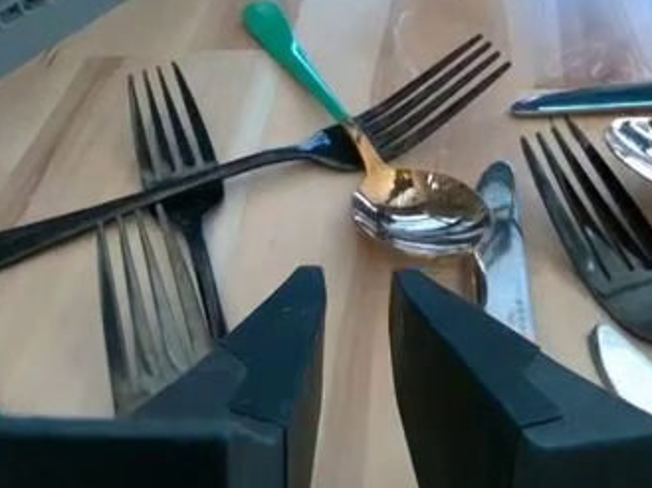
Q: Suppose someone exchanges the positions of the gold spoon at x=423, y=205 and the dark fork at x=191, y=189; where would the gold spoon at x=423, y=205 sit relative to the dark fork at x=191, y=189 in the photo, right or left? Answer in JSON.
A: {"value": "left"}
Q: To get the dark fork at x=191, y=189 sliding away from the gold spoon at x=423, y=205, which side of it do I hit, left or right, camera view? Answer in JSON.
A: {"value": "right"}
